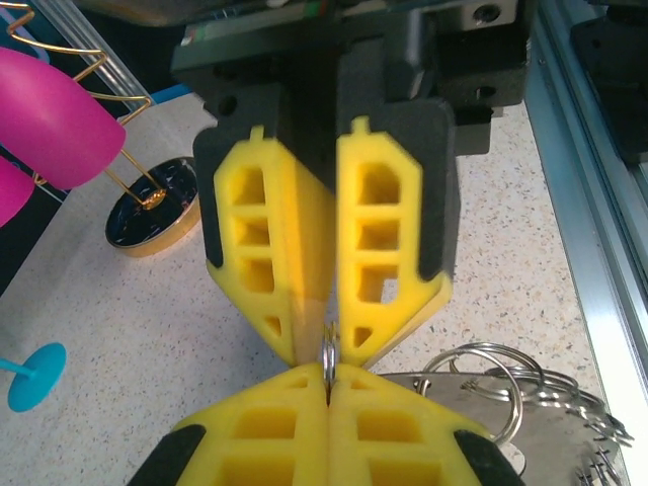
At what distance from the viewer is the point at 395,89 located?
0.284 feet

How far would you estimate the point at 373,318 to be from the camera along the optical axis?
3.79 inches

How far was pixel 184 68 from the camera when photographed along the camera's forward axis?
0.11m

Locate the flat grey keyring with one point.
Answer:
(519, 407)

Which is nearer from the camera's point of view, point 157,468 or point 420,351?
point 157,468

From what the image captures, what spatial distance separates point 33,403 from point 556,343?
19.19 inches

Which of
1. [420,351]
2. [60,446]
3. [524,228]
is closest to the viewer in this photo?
[420,351]

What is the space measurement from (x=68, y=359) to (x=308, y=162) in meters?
0.44

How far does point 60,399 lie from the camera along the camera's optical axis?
396 millimetres

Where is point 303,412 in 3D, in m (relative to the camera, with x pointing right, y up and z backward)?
(-0.004, -0.030, -0.069)

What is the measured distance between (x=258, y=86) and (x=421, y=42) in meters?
0.04

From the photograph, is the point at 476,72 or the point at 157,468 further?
the point at 476,72

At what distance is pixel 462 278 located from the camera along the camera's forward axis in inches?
11.94

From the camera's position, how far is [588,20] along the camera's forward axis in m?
0.41

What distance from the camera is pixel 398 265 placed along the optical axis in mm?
92

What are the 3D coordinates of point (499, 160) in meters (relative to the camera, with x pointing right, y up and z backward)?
(0.159, 0.074, -0.355)

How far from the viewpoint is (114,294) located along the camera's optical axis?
0.46 m
